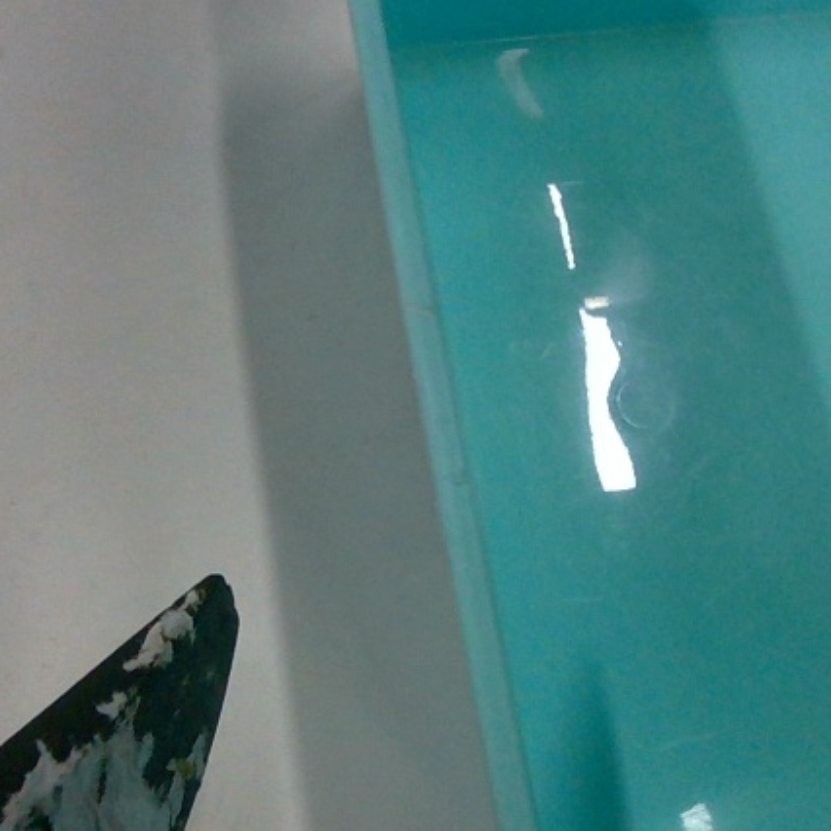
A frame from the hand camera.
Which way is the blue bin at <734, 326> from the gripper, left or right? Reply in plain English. To bring the tool in line with the blue bin at <734, 326>, nudge it right.
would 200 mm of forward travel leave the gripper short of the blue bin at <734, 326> no
